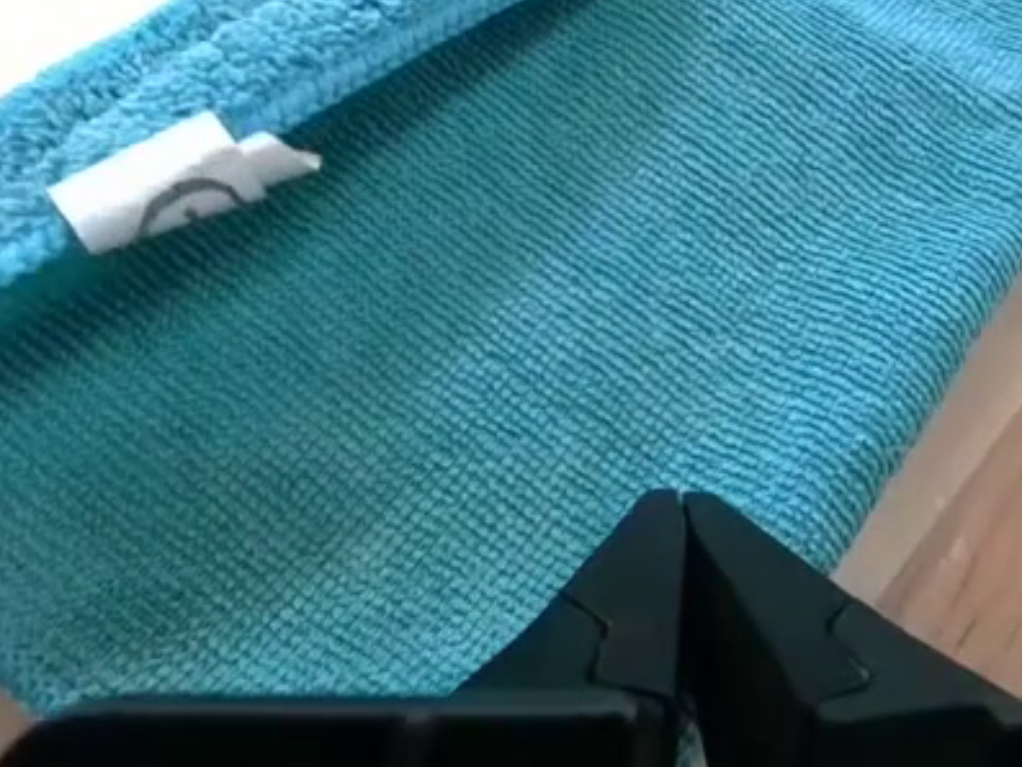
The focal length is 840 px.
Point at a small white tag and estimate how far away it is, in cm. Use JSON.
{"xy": [181, 176], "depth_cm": 10.6}
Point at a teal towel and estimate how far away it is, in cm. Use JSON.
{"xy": [227, 459], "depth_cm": 11.1}
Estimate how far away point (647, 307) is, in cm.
12.8
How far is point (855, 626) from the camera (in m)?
0.068
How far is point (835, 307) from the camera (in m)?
0.130
